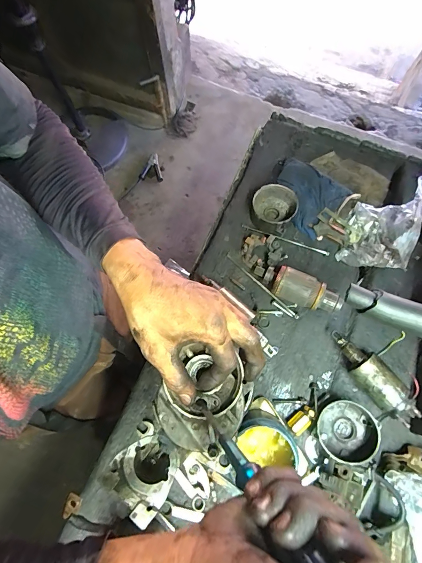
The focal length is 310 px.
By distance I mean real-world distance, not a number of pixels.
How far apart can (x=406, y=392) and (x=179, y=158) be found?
4.876 ft

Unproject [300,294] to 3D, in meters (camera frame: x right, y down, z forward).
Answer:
(0.145, 0.020, 0.510)

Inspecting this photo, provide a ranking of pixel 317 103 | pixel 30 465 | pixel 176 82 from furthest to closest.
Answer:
pixel 317 103 > pixel 176 82 > pixel 30 465

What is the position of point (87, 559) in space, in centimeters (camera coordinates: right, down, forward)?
(-8.0, 18.1, 20.4)

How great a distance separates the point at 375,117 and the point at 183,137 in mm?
1302

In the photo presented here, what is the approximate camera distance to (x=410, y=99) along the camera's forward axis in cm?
220.5

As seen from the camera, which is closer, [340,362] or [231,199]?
[340,362]

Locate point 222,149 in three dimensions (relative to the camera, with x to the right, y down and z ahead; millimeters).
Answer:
(61, -697, 1656)

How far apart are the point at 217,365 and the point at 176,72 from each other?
1.626 metres

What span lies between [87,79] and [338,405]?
1910 millimetres

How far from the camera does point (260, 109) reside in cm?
170.0

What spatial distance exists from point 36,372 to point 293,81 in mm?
2380

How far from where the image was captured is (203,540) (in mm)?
193

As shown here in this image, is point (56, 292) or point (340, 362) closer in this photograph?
point (56, 292)

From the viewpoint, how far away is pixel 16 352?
299mm

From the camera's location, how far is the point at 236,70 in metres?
2.172

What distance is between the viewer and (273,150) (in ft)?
2.139

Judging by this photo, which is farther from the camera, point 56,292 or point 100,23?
point 100,23

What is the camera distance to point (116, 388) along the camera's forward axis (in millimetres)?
949

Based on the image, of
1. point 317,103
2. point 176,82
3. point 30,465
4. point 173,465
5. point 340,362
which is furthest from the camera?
point 317,103

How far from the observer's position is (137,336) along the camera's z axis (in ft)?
0.923

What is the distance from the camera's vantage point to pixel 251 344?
30.2cm

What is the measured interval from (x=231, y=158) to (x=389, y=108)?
47.65 inches
